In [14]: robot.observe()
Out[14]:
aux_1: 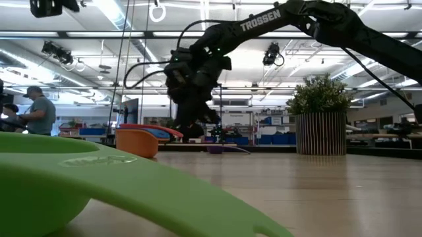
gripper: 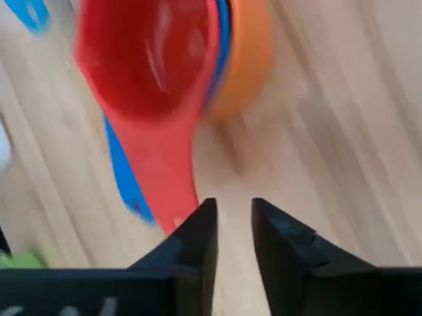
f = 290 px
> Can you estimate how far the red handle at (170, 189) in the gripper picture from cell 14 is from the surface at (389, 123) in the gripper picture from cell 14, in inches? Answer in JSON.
{"value_in": 4.1}
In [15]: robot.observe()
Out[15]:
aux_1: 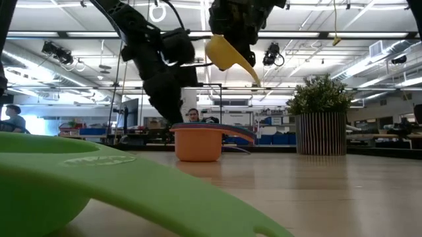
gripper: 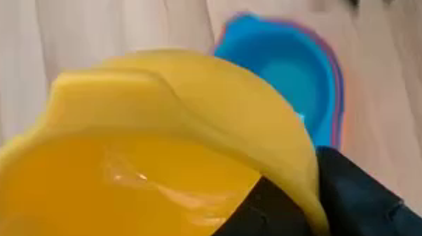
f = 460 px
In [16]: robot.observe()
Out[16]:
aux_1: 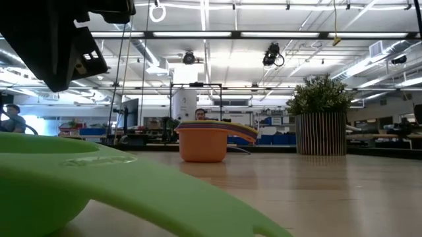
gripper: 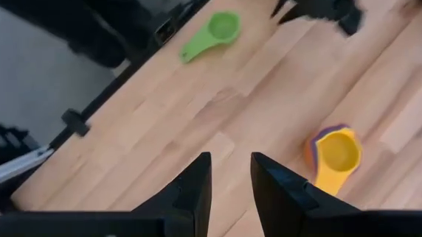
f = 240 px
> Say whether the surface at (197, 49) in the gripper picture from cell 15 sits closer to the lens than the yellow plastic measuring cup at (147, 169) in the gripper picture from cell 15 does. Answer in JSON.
{"value": false}
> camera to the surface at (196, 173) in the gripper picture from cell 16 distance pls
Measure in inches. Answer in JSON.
{"value_in": 3.2}
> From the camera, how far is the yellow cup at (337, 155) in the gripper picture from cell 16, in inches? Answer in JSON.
{"value_in": 15.3}
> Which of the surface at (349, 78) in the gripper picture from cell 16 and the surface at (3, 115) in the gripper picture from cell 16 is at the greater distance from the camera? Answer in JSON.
{"value": "surface at (3, 115) in the gripper picture from cell 16"}
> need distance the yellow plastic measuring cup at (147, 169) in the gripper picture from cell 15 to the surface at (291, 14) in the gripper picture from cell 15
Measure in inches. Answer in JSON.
{"value_in": 8.0}
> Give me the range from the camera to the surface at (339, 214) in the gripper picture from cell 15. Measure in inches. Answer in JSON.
{"value_in": 3.0}
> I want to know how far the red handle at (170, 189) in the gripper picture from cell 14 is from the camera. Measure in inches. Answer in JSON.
{"value_in": 5.2}
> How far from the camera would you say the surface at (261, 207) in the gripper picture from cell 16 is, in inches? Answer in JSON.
{"value_in": 3.6}
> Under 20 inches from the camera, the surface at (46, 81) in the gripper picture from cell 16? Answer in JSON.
{"value": false}
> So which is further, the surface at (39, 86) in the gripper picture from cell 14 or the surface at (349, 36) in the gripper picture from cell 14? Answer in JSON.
{"value": "surface at (39, 86) in the gripper picture from cell 14"}
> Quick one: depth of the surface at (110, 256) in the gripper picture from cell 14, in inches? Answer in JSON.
{"value_in": 11.0}
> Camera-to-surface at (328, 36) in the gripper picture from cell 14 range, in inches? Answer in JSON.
{"value_in": 5.4}
